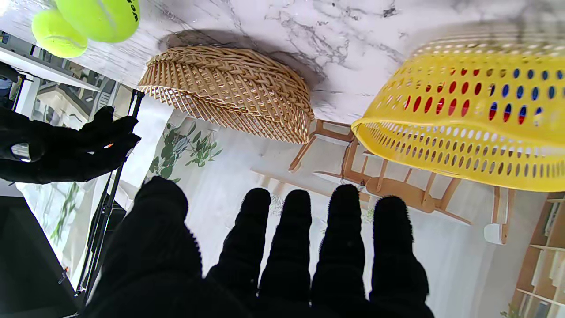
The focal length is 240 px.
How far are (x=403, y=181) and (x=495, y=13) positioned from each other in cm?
57.8

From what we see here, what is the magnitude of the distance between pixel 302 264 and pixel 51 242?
236.0 centimetres

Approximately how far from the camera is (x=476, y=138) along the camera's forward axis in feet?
0.846

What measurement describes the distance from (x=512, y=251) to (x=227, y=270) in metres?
0.778

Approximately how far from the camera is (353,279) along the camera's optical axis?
95mm

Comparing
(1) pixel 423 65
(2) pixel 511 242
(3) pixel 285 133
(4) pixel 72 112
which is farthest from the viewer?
(4) pixel 72 112

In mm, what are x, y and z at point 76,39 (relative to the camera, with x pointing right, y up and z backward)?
(-300, 193, -354)

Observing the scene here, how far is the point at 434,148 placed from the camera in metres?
0.280

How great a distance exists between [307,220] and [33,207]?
289.2 centimetres

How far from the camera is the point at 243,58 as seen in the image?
10.98 inches

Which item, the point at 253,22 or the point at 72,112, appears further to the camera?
the point at 72,112

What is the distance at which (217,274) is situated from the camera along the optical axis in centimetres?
10.7

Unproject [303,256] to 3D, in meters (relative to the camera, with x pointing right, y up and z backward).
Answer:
(0.012, -0.041, -0.111)

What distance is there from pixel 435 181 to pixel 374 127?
1.664 ft

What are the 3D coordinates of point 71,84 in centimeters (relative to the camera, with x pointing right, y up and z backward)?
(-127.6, 52.5, -147.7)

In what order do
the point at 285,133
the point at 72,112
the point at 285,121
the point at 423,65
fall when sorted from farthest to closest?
1. the point at 72,112
2. the point at 285,133
3. the point at 285,121
4. the point at 423,65

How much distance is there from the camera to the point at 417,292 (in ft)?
0.310

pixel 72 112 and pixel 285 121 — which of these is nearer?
pixel 285 121

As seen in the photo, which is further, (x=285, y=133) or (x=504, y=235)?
(x=504, y=235)

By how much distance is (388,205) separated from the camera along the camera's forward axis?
0.118 meters

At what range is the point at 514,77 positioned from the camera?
0.145m

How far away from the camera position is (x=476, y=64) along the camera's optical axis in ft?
0.530

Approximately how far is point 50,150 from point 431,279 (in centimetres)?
77.5
